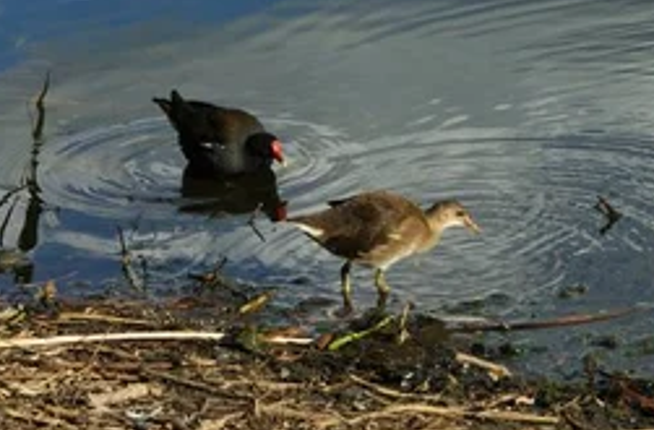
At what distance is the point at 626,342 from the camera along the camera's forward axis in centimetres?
766

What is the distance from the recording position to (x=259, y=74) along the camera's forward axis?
37.0 ft

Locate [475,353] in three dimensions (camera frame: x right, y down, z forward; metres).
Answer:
(0.51, 0.47, 7.60)

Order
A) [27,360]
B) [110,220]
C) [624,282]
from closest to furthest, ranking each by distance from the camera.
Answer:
[27,360]
[624,282]
[110,220]

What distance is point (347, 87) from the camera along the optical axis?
10911 millimetres

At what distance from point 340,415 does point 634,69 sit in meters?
4.48

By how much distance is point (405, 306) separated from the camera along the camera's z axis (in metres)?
8.33

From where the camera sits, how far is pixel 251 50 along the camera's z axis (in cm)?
1158

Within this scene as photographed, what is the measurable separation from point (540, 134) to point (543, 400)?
319 cm

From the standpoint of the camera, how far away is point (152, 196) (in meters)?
10.1

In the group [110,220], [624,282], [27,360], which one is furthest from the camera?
[110,220]

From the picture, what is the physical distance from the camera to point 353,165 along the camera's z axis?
9.97 meters

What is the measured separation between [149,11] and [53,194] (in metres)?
2.52

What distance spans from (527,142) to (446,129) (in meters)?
0.49

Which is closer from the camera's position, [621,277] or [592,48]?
[621,277]

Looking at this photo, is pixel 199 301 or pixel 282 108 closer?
pixel 199 301

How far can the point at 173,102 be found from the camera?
10367 mm

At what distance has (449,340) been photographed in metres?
7.86

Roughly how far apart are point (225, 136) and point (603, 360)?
9.65 ft

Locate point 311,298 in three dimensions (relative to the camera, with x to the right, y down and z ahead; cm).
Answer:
(-6, 32, 865)

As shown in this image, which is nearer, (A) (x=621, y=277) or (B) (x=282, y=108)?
(A) (x=621, y=277)

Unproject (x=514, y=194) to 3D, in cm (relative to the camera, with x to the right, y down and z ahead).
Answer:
(79, -9, 930)

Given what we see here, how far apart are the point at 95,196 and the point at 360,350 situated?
2664 millimetres
